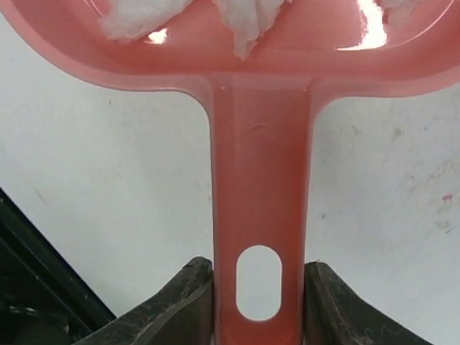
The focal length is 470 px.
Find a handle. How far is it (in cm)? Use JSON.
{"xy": [259, 113], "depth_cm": 11.8}
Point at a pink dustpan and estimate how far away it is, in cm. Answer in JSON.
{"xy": [328, 55], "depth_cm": 13.8}
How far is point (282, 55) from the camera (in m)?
0.135
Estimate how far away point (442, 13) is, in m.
0.139
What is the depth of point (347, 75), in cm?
12.0
